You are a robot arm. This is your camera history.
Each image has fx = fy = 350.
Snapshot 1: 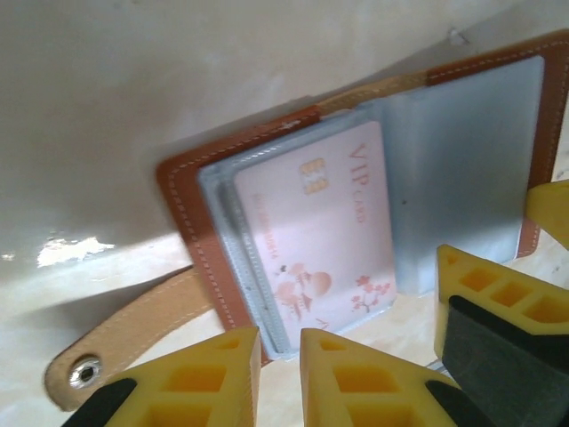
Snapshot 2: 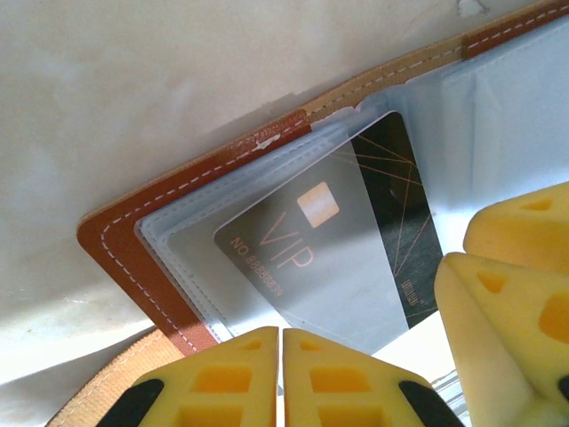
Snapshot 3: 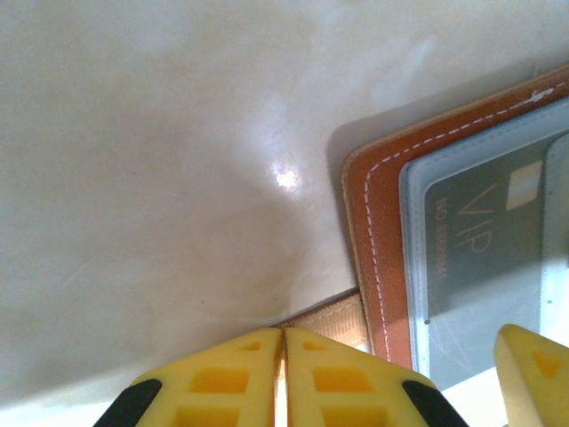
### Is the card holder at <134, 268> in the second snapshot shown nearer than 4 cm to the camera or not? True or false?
False.

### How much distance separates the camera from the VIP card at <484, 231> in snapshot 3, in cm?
8.4

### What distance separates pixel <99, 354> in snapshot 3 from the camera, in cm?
7.7

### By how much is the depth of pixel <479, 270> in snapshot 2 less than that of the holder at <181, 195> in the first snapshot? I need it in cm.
3.9

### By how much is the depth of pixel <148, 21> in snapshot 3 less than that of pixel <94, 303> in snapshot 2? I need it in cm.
3.8

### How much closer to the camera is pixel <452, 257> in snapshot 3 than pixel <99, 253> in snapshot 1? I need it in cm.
2.7

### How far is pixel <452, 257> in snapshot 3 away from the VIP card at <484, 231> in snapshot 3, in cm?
1.0

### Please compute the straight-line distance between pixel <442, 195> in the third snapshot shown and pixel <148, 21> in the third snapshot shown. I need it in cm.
6.4

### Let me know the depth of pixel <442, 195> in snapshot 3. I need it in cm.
7.4

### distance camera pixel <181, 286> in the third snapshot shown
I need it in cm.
7.5

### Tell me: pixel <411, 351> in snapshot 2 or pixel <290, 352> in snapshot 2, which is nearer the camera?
pixel <290, 352> in snapshot 2

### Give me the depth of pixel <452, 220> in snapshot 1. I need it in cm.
15.0

